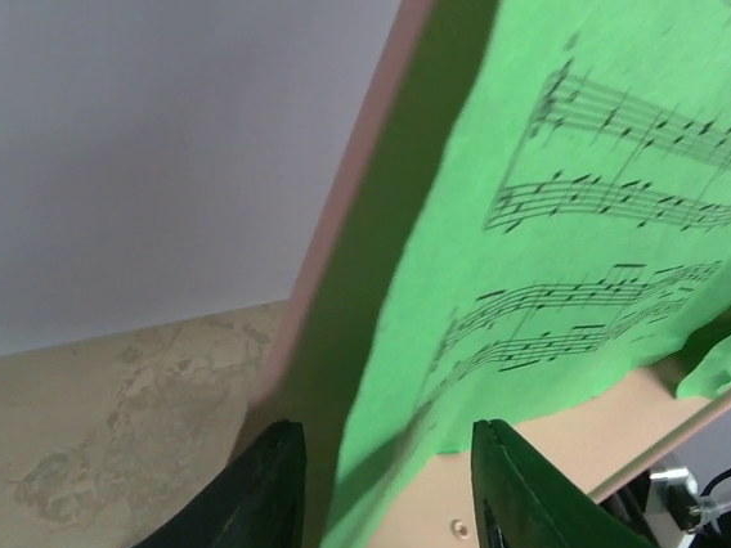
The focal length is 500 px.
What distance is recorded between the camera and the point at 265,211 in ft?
2.26

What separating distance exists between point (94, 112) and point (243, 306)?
1.286ft

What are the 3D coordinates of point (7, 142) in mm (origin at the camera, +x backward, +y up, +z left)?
(-440, 114, 311)

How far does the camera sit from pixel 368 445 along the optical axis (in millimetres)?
96

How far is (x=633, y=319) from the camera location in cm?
16.7

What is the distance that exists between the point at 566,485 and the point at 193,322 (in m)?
0.72

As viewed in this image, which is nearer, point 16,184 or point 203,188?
point 16,184

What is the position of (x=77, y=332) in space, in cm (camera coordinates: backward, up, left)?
(-62.9, -7.2, 35.5)

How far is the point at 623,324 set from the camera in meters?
0.16

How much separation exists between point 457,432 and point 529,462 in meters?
0.07

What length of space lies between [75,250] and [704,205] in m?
0.58

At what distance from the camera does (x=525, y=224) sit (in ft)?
0.31

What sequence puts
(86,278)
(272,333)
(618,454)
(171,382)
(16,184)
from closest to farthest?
(618,454), (16,184), (86,278), (171,382), (272,333)

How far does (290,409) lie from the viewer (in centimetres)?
9.5

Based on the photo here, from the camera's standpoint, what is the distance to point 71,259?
556 millimetres

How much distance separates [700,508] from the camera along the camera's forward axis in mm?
296

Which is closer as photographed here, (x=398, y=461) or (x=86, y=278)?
(x=398, y=461)

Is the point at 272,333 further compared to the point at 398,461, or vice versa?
the point at 272,333

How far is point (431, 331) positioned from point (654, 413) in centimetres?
16.6

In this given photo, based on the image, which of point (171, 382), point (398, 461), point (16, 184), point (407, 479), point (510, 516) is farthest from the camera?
point (171, 382)

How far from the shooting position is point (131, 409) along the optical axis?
593mm

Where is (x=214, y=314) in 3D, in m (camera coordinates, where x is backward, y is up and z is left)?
(-0.762, -0.061, 0.226)

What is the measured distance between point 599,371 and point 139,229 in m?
0.54
